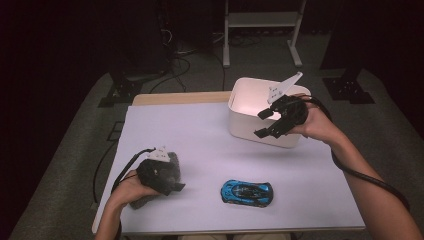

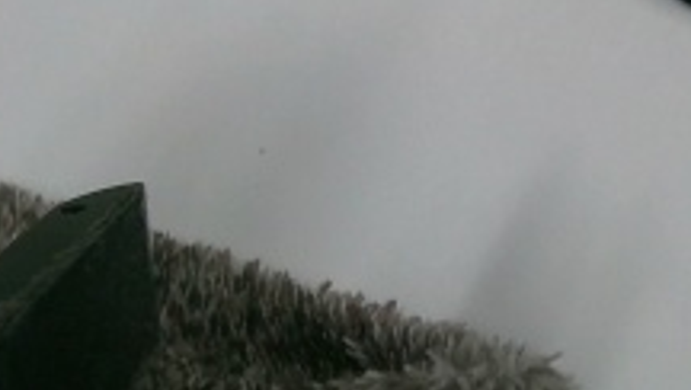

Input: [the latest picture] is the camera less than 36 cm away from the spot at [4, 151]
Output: yes
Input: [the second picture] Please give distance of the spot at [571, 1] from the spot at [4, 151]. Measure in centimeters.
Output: approximately 15.0 cm
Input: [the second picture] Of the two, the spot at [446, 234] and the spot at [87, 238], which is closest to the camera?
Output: the spot at [87, 238]
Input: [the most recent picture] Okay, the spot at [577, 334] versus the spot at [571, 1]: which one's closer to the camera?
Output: the spot at [577, 334]
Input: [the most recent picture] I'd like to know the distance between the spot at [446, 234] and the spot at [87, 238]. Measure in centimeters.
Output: approximately 9.6 cm
